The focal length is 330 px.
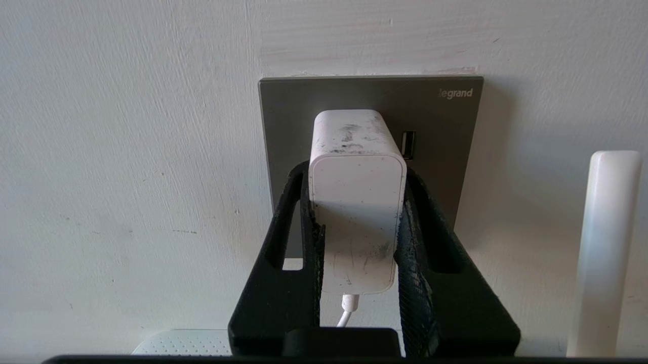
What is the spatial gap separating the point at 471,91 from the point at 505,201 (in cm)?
6.2

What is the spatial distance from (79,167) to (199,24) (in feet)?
0.300

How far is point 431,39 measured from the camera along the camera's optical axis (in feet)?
0.428

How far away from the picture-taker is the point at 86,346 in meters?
0.211

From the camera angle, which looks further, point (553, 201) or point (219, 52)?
point (553, 201)

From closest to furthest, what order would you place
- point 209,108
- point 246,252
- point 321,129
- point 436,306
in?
point 436,306 → point 321,129 → point 209,108 → point 246,252

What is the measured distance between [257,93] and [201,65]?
0.083 ft

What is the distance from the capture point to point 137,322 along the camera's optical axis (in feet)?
0.660

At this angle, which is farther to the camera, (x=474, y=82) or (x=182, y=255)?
(x=182, y=255)

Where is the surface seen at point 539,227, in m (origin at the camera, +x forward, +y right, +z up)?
(0.168, 0.109, -0.021)

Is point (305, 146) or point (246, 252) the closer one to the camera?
point (305, 146)

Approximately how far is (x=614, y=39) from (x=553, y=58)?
23 millimetres

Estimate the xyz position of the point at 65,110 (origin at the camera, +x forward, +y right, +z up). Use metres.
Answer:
(0.145, -0.115, 0.034)

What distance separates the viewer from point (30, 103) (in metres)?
0.144

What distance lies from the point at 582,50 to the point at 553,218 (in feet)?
0.258

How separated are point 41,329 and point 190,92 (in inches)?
7.42

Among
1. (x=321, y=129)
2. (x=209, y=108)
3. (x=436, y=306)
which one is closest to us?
(x=436, y=306)

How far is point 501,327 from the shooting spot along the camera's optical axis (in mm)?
66

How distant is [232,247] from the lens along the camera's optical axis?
0.175 m

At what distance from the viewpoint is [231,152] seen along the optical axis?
0.152 meters

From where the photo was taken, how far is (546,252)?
174 millimetres

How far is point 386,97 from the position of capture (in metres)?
0.133

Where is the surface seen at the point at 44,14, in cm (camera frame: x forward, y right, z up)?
(12.9, -11.0, 6.7)
